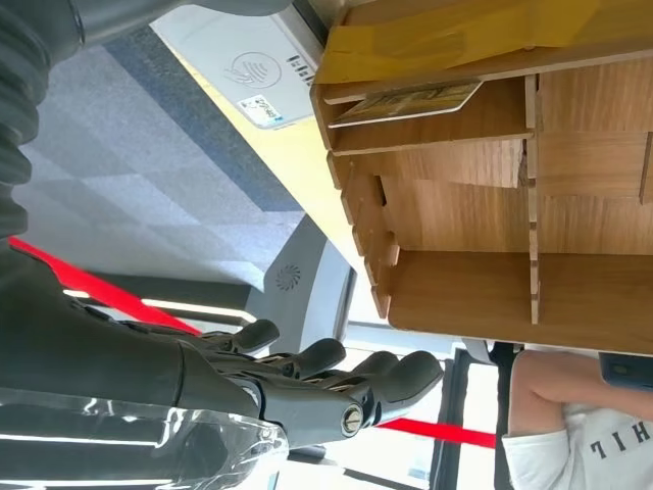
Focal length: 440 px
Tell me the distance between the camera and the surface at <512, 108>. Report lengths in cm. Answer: About 20.2 centimetres.
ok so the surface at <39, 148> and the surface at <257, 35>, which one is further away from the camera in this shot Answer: That would be the surface at <39, 148>.
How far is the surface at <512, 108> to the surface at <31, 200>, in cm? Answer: Best guess: 321.6 centimetres.
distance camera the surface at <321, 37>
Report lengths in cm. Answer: Roughly 25.3 centimetres from the viewpoint.
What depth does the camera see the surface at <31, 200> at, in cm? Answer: About 274.7 centimetres from the camera.
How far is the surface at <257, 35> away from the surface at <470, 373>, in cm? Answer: approx 338.6 centimetres
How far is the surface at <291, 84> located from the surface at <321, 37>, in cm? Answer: It's about 3.3 centimetres.
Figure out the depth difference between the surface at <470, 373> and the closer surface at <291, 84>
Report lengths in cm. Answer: 298.5 centimetres more distance.
